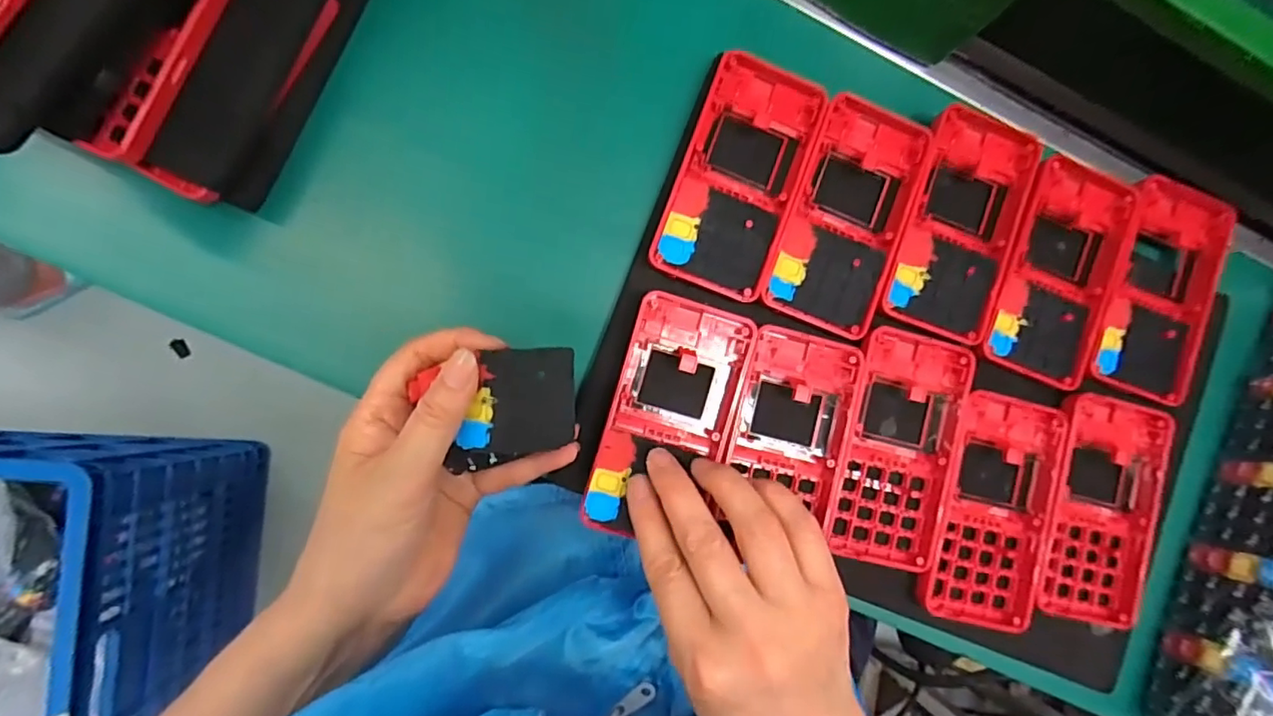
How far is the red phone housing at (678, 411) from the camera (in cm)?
30.2
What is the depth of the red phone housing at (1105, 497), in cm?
33.2
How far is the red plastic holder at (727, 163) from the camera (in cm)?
31.8
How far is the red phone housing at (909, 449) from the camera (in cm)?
32.1
